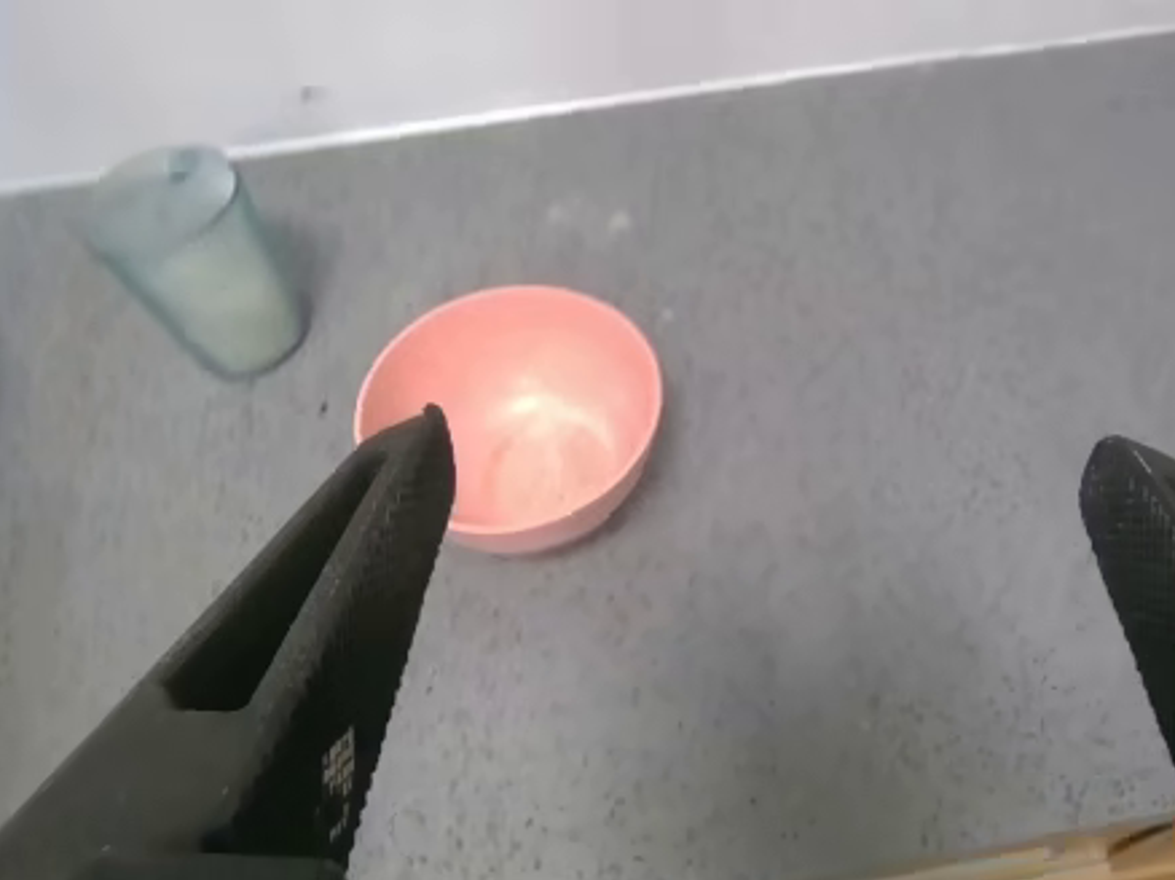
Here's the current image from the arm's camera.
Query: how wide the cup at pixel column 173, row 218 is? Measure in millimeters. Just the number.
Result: 79
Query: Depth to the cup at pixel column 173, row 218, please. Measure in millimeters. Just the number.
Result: 474
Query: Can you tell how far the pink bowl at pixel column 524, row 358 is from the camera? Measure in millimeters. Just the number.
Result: 478
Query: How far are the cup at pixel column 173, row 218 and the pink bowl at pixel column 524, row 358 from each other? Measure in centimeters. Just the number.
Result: 20.8
